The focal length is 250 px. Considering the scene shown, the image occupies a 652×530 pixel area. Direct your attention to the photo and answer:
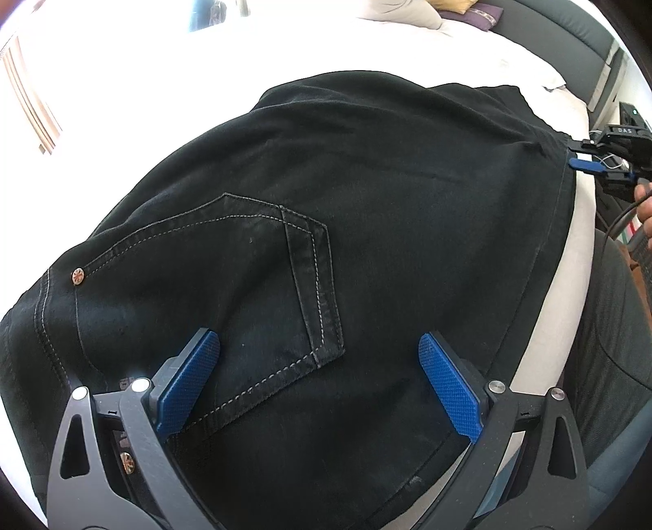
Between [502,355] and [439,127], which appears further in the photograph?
[439,127]

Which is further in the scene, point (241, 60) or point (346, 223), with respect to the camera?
point (241, 60)

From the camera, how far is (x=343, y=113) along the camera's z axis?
170 millimetres

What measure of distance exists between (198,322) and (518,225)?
0.236 m

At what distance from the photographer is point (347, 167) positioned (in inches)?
6.56

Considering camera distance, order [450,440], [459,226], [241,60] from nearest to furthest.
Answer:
1. [450,440]
2. [459,226]
3. [241,60]

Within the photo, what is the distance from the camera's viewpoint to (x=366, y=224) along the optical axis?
15.2 cm

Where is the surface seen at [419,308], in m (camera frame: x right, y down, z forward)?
(0.057, 0.025, 0.139)

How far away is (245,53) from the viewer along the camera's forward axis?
0.355m

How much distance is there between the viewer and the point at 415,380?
12.6cm

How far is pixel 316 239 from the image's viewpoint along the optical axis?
147 millimetres

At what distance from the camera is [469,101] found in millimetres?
199

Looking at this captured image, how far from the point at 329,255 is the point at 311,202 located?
3.7cm

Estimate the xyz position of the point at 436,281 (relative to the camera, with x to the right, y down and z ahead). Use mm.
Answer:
(70, 9, 144)

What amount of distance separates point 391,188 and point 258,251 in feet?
0.317

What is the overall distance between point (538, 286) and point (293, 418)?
0.187m

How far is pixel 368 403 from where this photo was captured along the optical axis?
12.1cm
